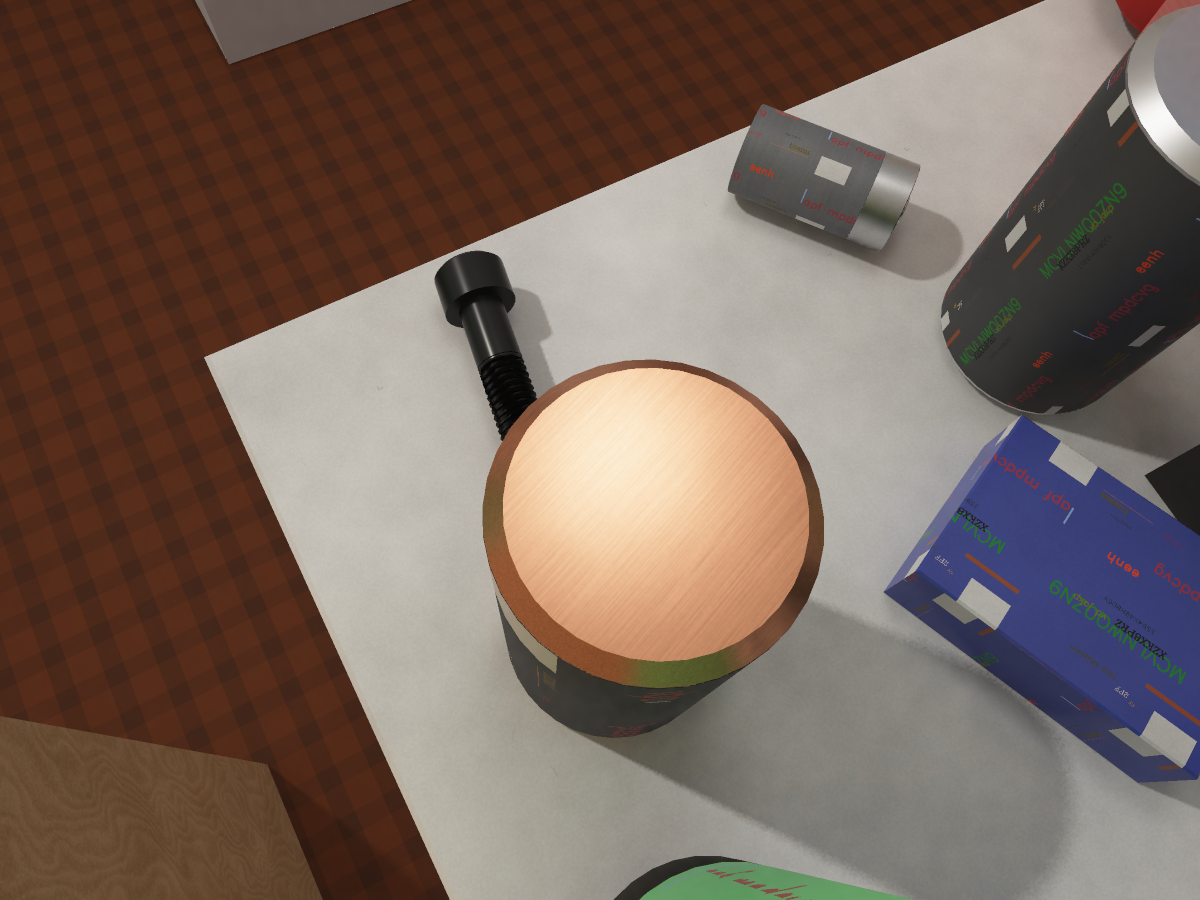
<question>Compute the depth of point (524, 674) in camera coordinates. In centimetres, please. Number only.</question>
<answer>23.2</answer>
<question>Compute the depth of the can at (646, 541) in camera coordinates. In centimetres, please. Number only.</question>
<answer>16.7</answer>
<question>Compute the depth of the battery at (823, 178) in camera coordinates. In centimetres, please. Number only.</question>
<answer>31.7</answer>
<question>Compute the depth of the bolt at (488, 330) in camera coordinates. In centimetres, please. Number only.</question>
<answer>29.7</answer>
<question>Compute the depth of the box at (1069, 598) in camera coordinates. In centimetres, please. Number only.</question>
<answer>26.5</answer>
